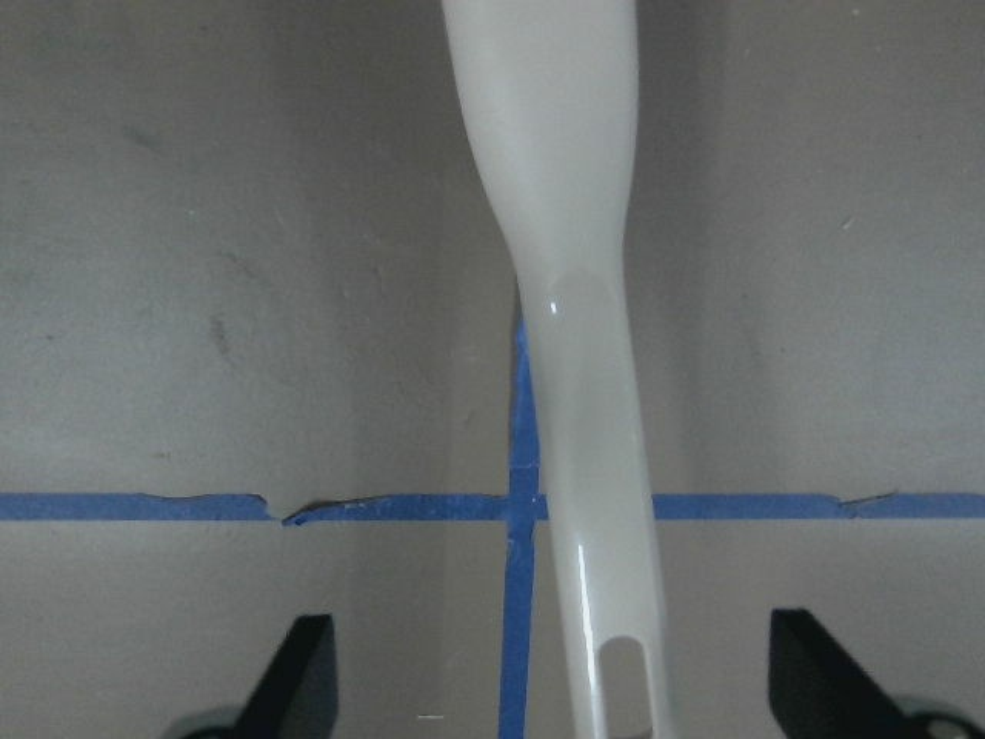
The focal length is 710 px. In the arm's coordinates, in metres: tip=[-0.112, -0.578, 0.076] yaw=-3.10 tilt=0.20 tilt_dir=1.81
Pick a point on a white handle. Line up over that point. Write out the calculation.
White handle: at (545, 68)
Going straight down, the gripper lands at: (523, 482)
Offset right in the image ≈ 0.001 m
Offset up in the image ≈ 0.120 m
Image right, in the arm's axes = (cos(yaw), sin(yaw)) = (cos(-3.10), sin(-3.10)) = (-0.999, -0.042)
Image up, in the arm's axes = (-sin(yaw), cos(yaw)) = (0.042, -0.999)
Move = offset right × image right + offset up × image up = 0.001 × (-0.999, -0.042) + 0.120 × (0.042, -0.999) = (0.004, -0.120) m
Goal = tip + move = (-0.112, -0.578) + (0.004, -0.120) = (-0.108, -0.698) m
Length of the move = √(0.004² + (-0.120)²) = 0.120 m
Lined up already (within 0.02 m)? 0.120 ≥ 0.02, so no
